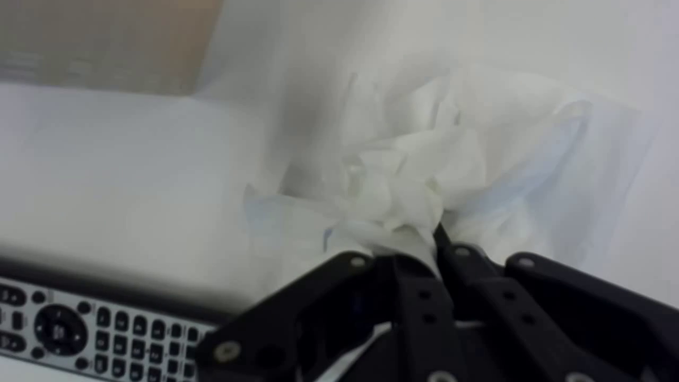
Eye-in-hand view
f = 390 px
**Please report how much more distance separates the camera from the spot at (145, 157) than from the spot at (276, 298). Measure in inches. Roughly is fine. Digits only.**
4

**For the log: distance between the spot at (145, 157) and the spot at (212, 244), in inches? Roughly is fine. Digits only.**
2

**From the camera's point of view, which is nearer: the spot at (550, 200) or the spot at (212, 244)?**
spot at (550, 200)

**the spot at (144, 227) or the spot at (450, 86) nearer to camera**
spot at (450, 86)

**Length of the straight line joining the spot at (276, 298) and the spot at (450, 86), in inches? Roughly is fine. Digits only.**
4

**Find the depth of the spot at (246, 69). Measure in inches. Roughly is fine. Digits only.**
7

